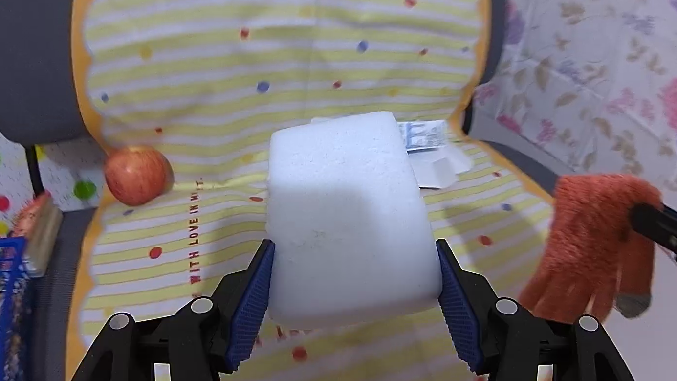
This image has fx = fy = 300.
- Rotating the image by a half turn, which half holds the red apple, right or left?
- right
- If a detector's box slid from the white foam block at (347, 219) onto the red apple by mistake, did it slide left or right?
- left
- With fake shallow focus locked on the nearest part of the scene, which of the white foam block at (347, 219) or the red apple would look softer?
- the red apple
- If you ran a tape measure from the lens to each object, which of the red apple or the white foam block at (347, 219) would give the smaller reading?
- the white foam block
